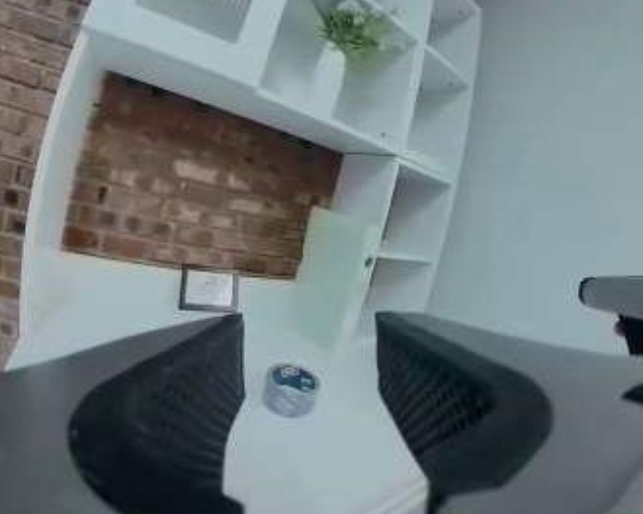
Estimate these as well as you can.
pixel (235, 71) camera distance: 408 mm
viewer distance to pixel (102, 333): 518 mm
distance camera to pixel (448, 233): 1257 mm
